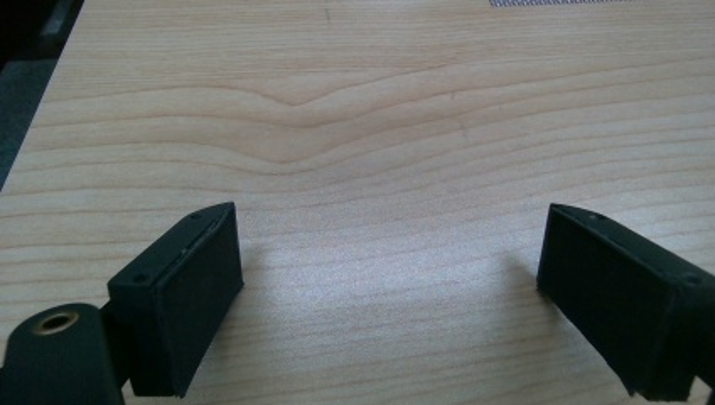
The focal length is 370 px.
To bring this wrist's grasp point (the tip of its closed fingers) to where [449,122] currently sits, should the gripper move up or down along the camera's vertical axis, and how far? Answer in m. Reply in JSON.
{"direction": "up", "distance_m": 0.036}

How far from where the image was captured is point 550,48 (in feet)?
0.48

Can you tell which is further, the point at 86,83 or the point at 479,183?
the point at 86,83

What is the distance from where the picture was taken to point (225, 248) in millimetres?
80

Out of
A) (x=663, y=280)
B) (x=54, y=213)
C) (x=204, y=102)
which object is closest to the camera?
(x=663, y=280)

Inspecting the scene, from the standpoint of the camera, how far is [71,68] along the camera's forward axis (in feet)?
0.46

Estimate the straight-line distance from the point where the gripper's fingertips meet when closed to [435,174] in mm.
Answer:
23

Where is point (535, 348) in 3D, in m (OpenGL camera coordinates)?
(0.046, -0.037, -0.094)

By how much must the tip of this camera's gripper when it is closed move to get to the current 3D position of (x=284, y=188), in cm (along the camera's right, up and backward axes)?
(-3.3, 1.2, -0.2)

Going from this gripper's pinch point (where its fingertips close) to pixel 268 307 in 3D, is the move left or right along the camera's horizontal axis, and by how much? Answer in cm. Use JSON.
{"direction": "left", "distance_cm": 3.4}

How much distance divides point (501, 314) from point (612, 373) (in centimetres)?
2.9

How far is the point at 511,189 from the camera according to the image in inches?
4.56

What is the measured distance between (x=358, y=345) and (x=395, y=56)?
10.7cm

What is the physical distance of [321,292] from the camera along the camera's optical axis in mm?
101

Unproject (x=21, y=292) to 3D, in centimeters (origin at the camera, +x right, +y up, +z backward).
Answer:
(-9.3, -2.5, -10.0)

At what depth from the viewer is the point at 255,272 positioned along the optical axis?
10.3 centimetres

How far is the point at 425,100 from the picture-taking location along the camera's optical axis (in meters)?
0.13

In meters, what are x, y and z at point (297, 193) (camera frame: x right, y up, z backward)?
(-0.019, 0.003, -0.115)

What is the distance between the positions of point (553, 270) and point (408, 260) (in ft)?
0.12

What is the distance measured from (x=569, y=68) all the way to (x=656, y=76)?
3.3 cm

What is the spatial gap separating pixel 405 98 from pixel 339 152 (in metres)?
0.03

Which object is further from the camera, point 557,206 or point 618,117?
point 618,117

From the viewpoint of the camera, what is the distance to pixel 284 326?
0.10 metres

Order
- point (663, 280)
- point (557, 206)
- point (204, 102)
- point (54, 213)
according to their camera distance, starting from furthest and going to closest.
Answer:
1. point (204, 102)
2. point (54, 213)
3. point (557, 206)
4. point (663, 280)

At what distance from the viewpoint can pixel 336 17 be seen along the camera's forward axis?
0.15 metres

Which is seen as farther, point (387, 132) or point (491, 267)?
point (387, 132)

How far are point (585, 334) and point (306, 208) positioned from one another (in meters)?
0.08
